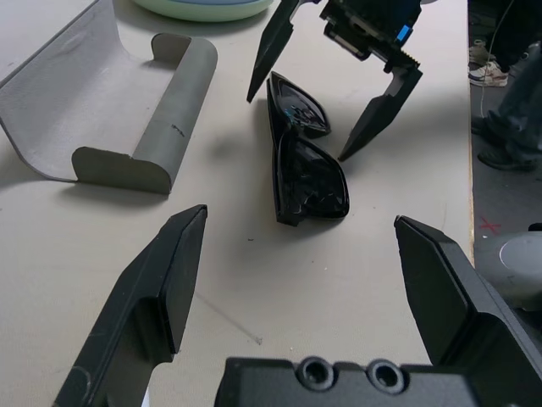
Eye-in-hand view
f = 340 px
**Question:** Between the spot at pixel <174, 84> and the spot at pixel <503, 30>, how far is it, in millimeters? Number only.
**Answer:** 2403

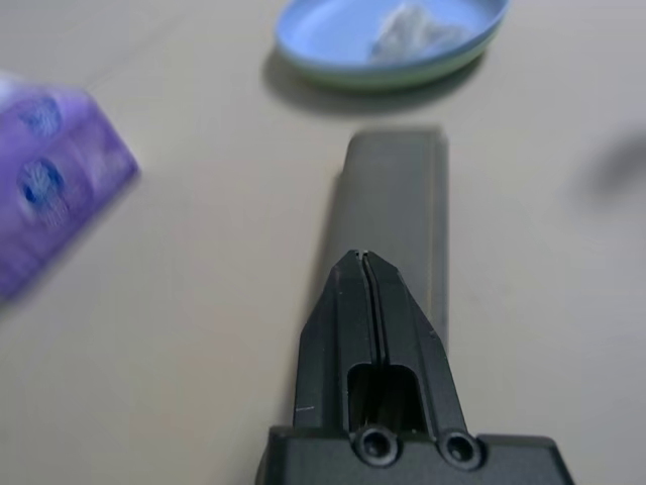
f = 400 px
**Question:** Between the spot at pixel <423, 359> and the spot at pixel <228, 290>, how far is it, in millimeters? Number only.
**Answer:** 153

